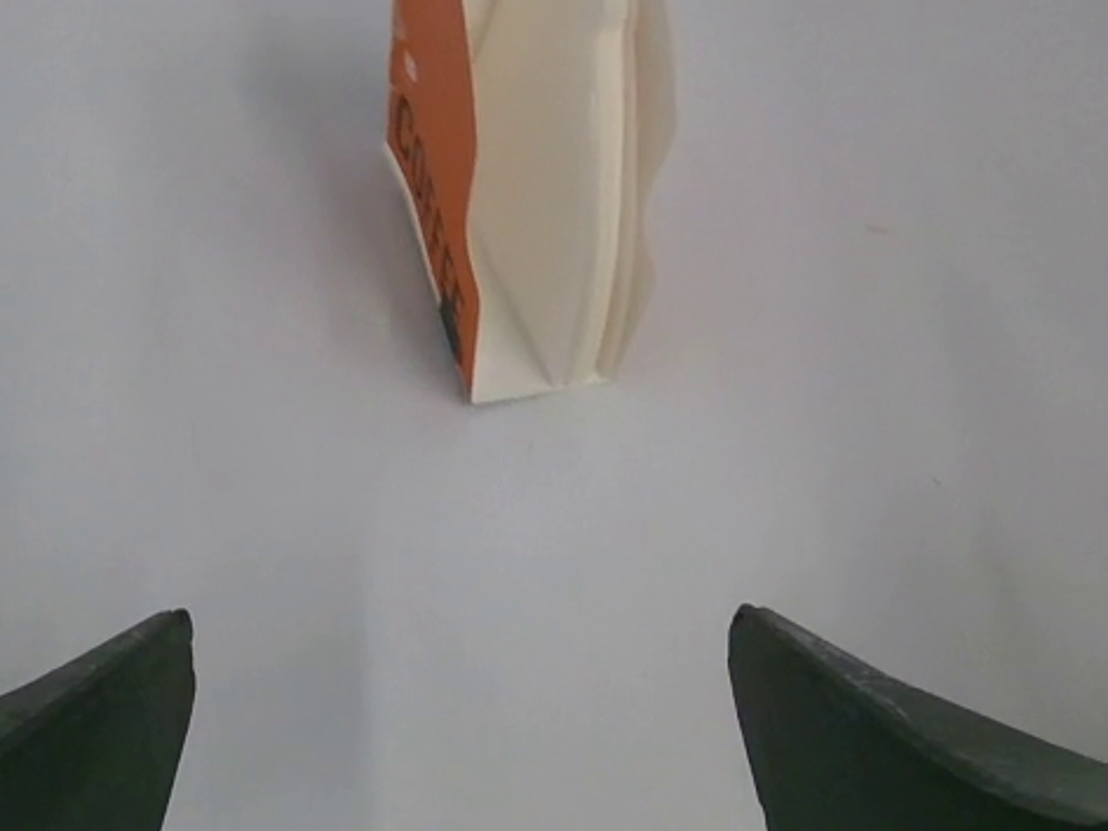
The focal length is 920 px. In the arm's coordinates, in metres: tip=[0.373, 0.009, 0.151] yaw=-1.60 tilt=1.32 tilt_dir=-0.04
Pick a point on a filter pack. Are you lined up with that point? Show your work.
Filter pack: pixel (527, 167)
Spot straight below the gripper: (440, 781)
Gap right in the picture ~ 0.023 m
Gap up in the picture ~ 0.176 m
Picture right, in the arm's axes = (cos(yaw), sin(yaw)) = (cos(-1.60), sin(-1.60)) = (-0.029, -1.000)
Picture up, in the arm's axes = (-sin(yaw), cos(yaw)) = (1.000, -0.029)
Move = gap right * picture right + gap up * picture up = 0.023 * (-0.029, -1.000) + 0.176 * (1.000, -0.029) = (0.175, -0.028) m
Target = tip + move = (0.373, 0.009) + (0.175, -0.028) = (0.548, -0.019) m
Distance to move = sqrt(0.175**2 + (-0.028)**2) = 0.177 m
Lined up (within 0.02 m)? 0.177 >= 0.02, so no
